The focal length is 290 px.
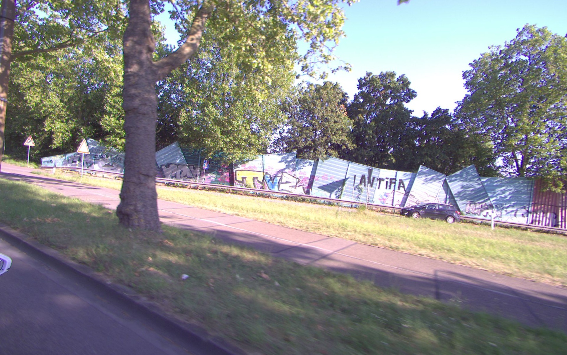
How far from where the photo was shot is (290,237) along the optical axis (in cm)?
848

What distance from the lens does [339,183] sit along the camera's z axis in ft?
94.9

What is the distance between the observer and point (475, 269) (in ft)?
23.4

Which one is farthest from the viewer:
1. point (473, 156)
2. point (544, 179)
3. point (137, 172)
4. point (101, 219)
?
point (473, 156)

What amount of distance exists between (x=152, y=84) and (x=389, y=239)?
8.55m

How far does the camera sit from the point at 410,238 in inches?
418

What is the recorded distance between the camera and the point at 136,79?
17.1ft

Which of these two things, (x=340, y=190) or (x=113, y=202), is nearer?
(x=113, y=202)

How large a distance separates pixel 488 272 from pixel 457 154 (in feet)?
92.0

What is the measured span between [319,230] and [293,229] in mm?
888

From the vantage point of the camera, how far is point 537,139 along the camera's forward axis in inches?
975

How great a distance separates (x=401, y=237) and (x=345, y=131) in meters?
21.4

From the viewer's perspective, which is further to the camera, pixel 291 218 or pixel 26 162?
pixel 26 162

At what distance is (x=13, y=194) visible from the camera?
29.1ft

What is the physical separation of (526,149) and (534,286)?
1128 inches

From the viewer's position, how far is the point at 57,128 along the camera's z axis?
3021cm

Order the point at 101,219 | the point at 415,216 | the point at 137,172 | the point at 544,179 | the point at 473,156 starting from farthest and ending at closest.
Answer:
the point at 473,156 → the point at 544,179 → the point at 415,216 → the point at 101,219 → the point at 137,172

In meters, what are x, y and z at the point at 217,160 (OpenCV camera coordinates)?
(-6.78, -2.47, 29.49)

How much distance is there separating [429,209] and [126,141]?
22808 mm

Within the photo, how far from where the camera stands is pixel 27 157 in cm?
3535

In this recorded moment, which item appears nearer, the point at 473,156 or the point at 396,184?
the point at 396,184

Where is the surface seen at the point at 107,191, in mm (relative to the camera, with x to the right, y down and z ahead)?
(-8897, 313, 14594)

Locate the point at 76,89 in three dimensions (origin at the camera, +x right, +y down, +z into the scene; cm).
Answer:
(-2274, -1012, 3188)
